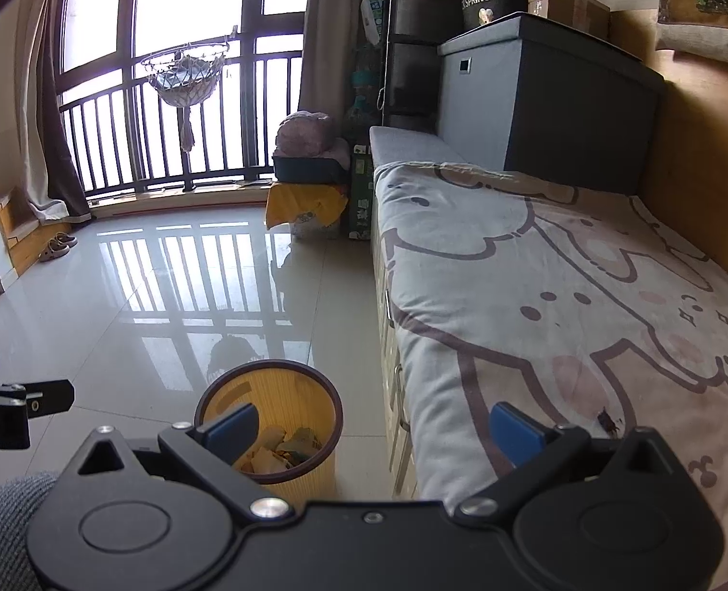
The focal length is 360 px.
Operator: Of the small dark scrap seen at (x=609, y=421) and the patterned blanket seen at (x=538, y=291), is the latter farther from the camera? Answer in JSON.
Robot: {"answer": true}
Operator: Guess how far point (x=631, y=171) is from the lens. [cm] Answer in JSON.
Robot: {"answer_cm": 59.1}
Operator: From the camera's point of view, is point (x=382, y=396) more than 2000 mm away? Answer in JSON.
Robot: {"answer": false}
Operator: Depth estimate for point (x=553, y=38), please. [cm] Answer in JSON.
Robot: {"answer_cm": 45.0}
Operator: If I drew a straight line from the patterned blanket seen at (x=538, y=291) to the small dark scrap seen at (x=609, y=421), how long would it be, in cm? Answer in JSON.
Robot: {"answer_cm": 15.9}
